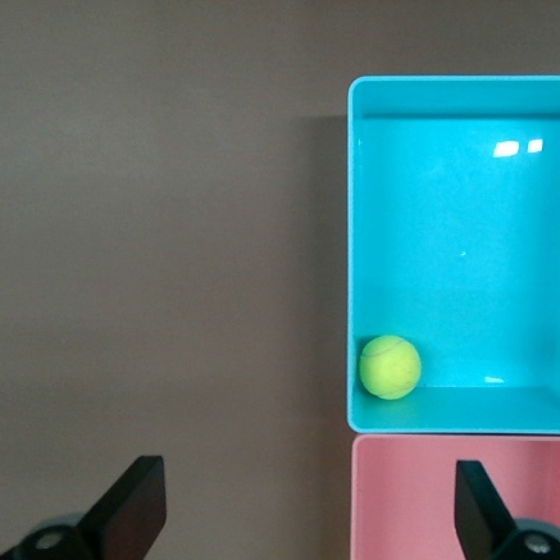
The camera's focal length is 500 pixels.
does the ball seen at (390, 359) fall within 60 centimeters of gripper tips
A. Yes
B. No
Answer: A
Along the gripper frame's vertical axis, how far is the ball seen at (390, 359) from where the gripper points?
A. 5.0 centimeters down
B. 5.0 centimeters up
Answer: A
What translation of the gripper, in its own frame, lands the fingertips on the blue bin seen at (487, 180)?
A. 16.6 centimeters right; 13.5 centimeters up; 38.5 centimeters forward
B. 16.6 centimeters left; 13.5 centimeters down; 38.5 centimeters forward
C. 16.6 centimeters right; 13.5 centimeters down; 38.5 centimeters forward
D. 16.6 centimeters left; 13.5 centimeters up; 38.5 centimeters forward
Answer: A
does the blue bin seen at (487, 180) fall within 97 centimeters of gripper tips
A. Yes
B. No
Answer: A
